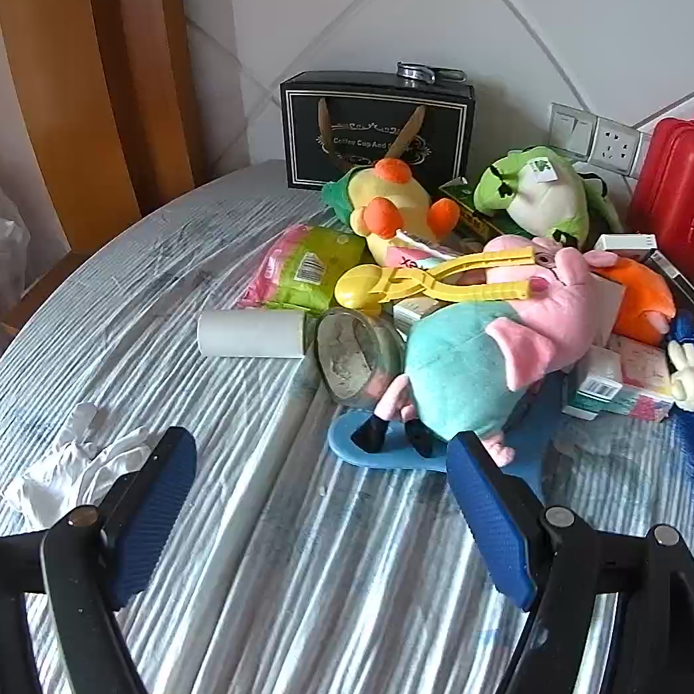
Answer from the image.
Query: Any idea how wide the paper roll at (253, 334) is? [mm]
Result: 46
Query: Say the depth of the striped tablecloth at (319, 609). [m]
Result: 0.227
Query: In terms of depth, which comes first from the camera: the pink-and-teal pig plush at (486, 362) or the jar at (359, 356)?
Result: pink-and-teal pig plush
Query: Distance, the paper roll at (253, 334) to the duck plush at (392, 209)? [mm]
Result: 185
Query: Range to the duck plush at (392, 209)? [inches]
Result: 15.6
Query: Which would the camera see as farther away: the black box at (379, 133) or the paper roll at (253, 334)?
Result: black box
